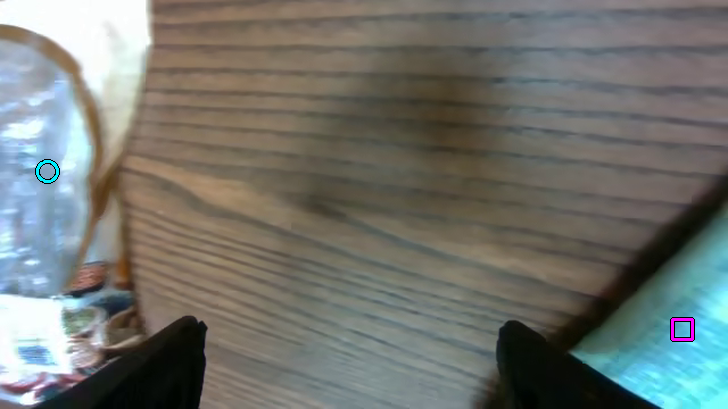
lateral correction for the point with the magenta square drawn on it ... right
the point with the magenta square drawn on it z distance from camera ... 93 millimetres
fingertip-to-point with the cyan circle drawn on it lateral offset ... left 112 millimetres
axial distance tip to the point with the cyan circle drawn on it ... 51 millimetres
